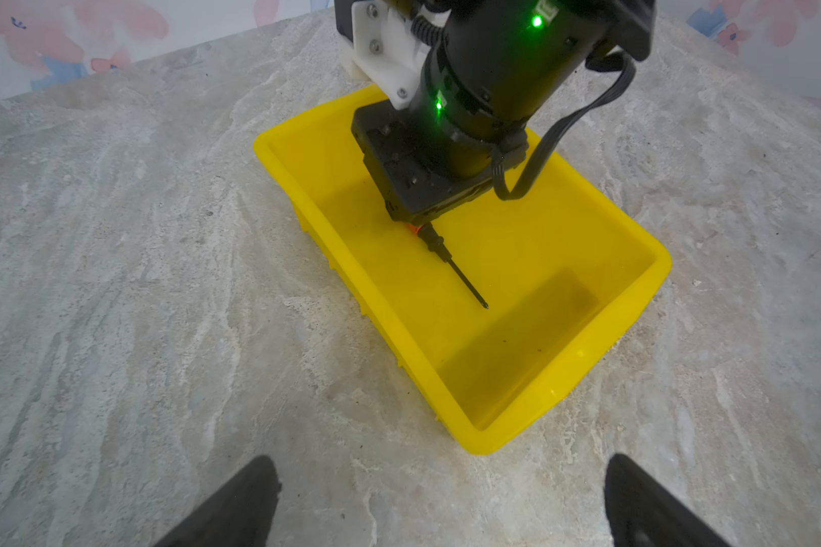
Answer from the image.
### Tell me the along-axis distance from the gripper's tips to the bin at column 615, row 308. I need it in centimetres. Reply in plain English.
Around 10.9cm forward.

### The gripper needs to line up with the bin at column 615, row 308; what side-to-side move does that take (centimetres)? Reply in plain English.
Around 10.4cm to the right.

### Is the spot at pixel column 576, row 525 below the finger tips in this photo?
Yes.

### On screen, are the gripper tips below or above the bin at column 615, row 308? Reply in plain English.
The gripper tips appear below the bin at column 615, row 308 in the camera image.

